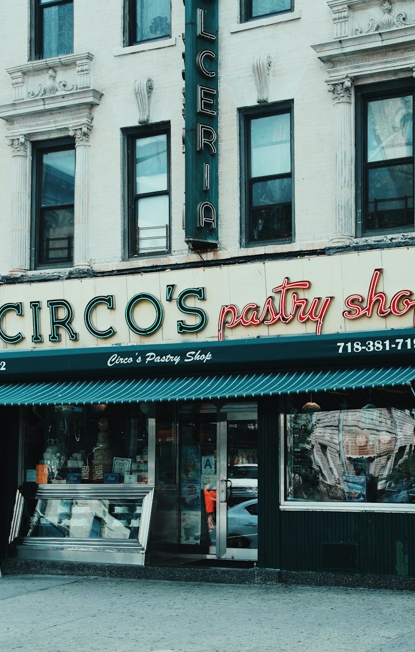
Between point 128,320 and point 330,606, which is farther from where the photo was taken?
point 128,320

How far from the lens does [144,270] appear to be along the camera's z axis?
15.8 m

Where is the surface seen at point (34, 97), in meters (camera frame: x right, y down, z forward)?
(-2.91, -3.85, 17.16)

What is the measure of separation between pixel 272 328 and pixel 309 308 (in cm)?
65

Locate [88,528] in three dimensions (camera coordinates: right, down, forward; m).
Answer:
(-1.94, 3.30, 16.47)

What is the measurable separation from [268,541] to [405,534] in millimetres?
2050

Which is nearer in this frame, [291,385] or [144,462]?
[291,385]

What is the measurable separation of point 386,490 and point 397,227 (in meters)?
3.66

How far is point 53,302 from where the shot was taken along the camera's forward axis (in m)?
16.5

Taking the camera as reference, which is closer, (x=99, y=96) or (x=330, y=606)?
(x=330, y=606)

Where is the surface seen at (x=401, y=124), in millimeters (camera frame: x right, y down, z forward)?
(2748, -2846, 14495)

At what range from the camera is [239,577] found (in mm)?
14772

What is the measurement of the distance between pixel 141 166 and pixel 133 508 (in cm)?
550

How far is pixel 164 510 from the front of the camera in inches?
636

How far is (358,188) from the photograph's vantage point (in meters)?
14.6

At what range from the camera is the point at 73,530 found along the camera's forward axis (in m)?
16.6

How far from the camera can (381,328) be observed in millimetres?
13761

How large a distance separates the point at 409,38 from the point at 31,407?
834 cm

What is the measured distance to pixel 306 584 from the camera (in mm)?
14262

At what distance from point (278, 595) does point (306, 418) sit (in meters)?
2.59

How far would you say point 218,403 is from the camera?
15910 millimetres
